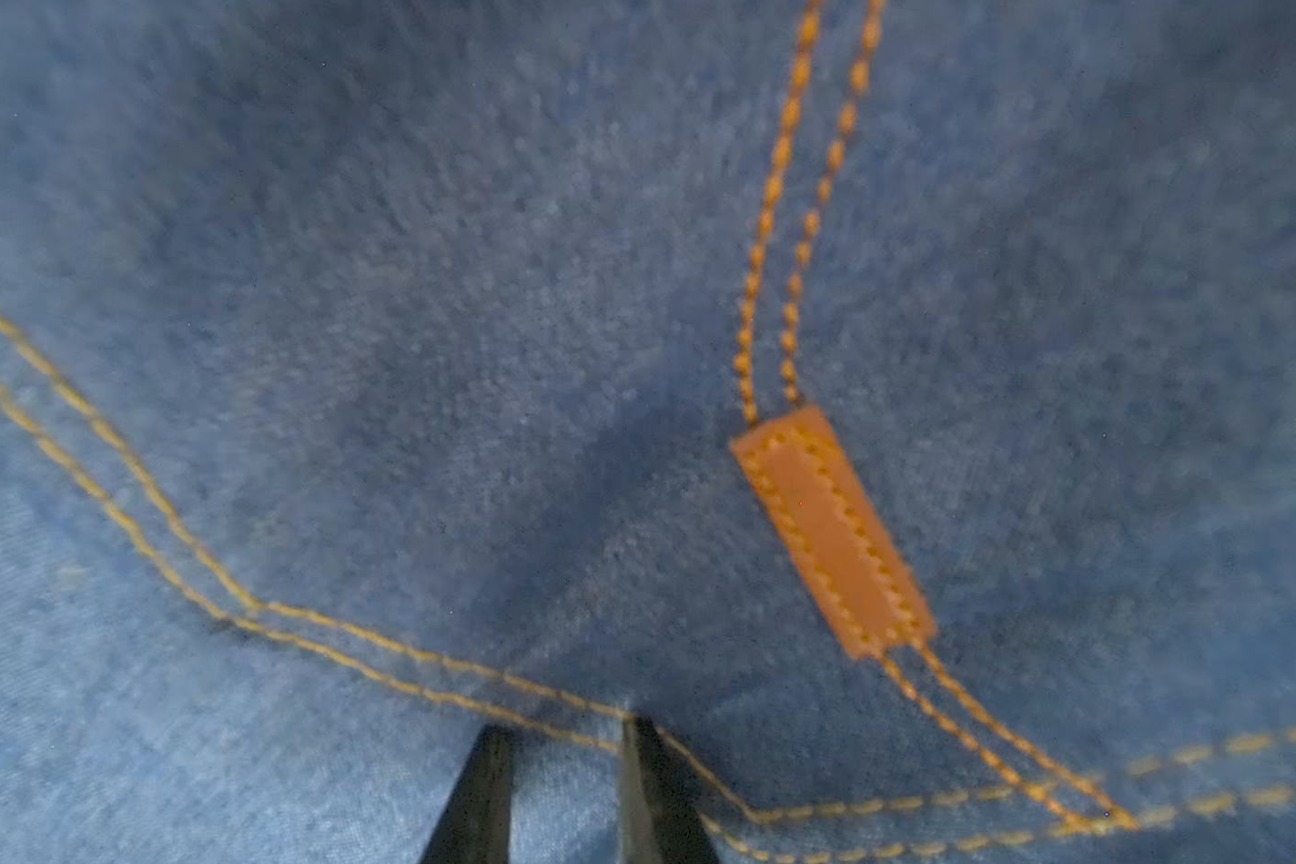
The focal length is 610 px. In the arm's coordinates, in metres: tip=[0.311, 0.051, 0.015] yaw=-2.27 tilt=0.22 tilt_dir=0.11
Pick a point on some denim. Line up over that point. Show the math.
Denim: at (329, 153)
Spot straight below the gripper: (559, 762)
Offset right in the image ≈ -0.025 m
Offset up in the image ≈ 0.082 m
Image right, in the arm's axes = (cos(yaw), sin(yaw)) = (cos(-2.27), sin(-2.27)) = (-0.644, -0.765)
Image up, in the arm's axes = (-sin(yaw), cos(yaw)) = (0.765, -0.644)
Move = offset right × image right + offset up × image up = -0.025 × (-0.644, -0.765) + 0.082 × (0.765, -0.644) = (0.079, -0.034) m
Target = tip + move = (0.311, 0.051) + (0.079, -0.034) = (0.390, 0.017) m
Length of the move = √(0.079² + (-0.034)²) = 0.086 m
Lined up before the move (within 0.02 m)? 0.086 ≥ 0.02, so no
